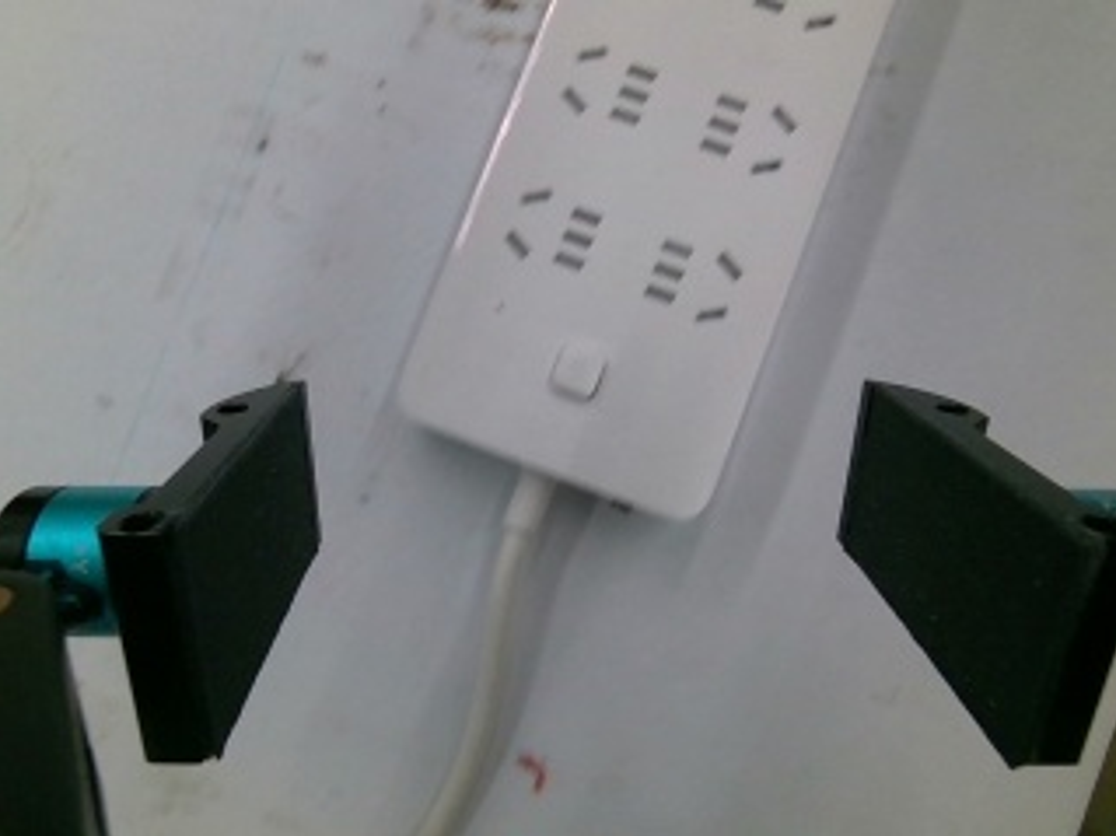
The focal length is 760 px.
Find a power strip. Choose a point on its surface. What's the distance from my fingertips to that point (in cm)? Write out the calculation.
Where the fingertips would meet: pixel (579, 470), depth ≈ 11.4 cm
Power strip: pixel (620, 271), depth ≈ 19.9 cm
Ahead = object depth - fingertip depth = 19.9 - 11.4 = 8.5 cm
Right of the fingertips ≈ 1.8 cm
Down from the fingertips ≈ -4.6 cm
Straight-line distance = √(ahead² + right² + down²) = √(8.5² + 1.8² + (-4.6)²) = 9.8 cm
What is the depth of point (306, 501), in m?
0.11
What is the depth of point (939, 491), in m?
0.09
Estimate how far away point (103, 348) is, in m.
0.24
